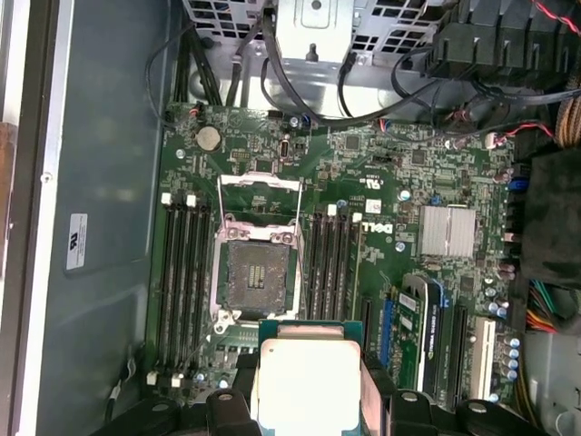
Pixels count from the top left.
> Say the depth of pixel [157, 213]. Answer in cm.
That's 30 cm.
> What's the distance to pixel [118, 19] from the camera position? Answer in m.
Estimated at 0.22 m.
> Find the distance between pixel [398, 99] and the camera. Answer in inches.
Estimated at 13 in.
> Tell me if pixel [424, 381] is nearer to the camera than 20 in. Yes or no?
Yes.
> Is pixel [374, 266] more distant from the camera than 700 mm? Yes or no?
No.
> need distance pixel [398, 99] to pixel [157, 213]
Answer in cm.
roughly 23 cm
